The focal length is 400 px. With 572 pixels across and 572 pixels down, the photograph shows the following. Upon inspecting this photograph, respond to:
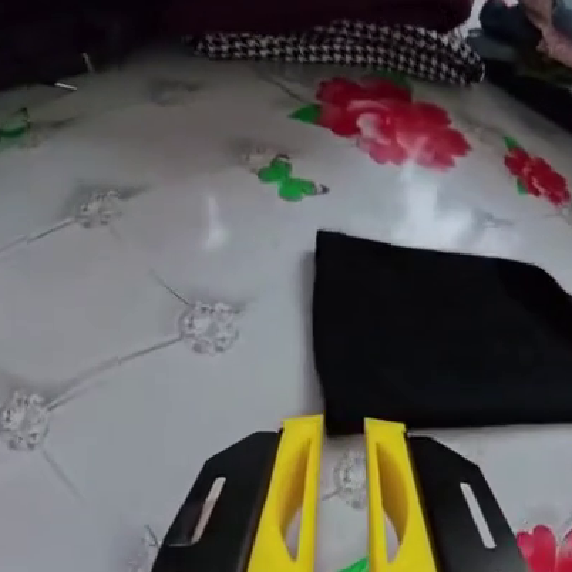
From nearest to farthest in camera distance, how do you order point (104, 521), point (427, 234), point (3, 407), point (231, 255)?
point (104, 521), point (3, 407), point (231, 255), point (427, 234)

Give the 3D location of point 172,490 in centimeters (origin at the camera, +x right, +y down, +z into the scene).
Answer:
(-6.8, 10.9, 20.2)

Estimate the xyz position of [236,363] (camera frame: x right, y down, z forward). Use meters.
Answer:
(-0.031, 0.047, 0.247)

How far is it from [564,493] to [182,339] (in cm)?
29.5

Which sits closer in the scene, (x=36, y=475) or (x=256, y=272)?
(x=36, y=475)

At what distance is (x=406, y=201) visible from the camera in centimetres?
34.4

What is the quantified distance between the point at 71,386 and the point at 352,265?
20.5 cm

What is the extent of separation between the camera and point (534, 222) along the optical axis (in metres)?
0.368

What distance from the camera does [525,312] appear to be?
0.983 feet

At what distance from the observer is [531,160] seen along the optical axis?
0.430 metres

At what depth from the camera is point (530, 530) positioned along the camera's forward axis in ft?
0.674

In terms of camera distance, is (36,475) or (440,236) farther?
(440,236)

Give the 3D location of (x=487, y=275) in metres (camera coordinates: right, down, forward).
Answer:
(0.165, -0.017, 0.314)

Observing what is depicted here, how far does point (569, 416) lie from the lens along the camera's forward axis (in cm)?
25.3

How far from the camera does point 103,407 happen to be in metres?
0.223

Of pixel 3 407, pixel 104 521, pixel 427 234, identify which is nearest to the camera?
pixel 104 521

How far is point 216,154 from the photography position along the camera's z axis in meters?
0.343

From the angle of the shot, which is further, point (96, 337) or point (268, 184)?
point (268, 184)

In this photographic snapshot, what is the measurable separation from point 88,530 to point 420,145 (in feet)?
1.383

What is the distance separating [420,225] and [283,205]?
11.3cm

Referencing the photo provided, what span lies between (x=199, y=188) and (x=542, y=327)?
0.299 m

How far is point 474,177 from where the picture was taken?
0.384m

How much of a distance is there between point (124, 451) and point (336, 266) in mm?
187
